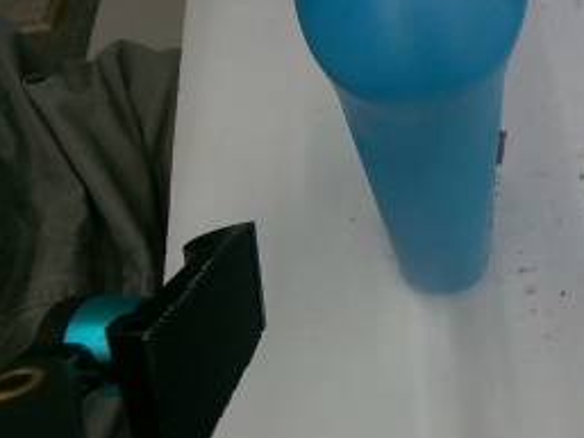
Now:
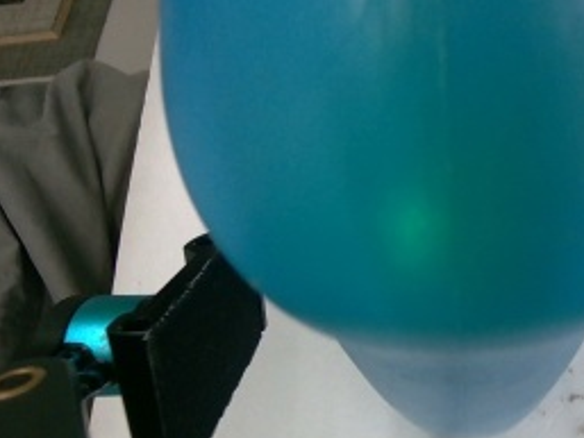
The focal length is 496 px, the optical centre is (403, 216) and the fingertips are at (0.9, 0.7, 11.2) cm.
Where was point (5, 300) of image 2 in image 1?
[79, 230]
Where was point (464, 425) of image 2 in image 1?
[442, 286]
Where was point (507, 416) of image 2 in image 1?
[473, 280]
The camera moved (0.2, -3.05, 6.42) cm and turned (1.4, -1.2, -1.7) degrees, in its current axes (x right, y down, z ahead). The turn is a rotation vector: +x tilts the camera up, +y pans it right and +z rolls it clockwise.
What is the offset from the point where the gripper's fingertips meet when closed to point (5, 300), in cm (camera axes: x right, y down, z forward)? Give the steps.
Same point in image 1: (79, 230)
Lens distortion: small
With the camera's turn undone = (79, 230) rotated by (-1.4, 1.2, 1.7) degrees = (93, 233)
Parallax in x = 93 - 5 = 88 px
Pixels from centre = 93 - 403 = -310 px
Depth = (focal length * move right - pixels from centre * move ahead) / parallax = (496 * 0.2 - (-310) * 6.42) / 88 = (99.2 - (-1990.2)) / 88 = 2089.4 / 88 = 23.7 cm
Right of the camera: about -19.3 cm
Down from the camera: about 4.1 cm
Offset = (right, down, depth) - fingertips = (-19.3, 4.1, 23.7) - (0.9, 0.7, 11.2) = (-20.2, 3.4, 12.5) cm
If I closed now, would that point be between the fingertips? no
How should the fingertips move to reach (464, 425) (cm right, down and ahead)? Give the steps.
Same point in image 1: (442, 286)
Lens distortion: small
With the camera's turn undone = (442, 286) rotated by (-1.4, 1.2, 1.7) degrees = (450, 300)
Parallax in y = 300 - 425 = -125 px
Pixels from centre = 300 - 216 = 84 px
Depth = (focal length * move down - pixels from centre * move ahead) / parallax = (496 * (-3.05) - 84 * 6.42) / (-125) = (-1512.8 - 539.28) / (-125) = -2052.08 / (-125) = 16.4 cm
Right of the camera = (x - centre x) * depth / focal length = (464 - 403) * 16.4 / 496 = 2.0 cm
Down from the camera = (y - centre y) * depth / focal length = (425 - 216) * 16.4 / 496 = 6.9 cm
Offset = (right, down, depth) - fingertips = (2.0, 6.9, 16.4) - (0.9, 0.7, 11.2) = (1.1, 6.2, 5.2) cm
If I closed now, would that point be between the fingertips? no
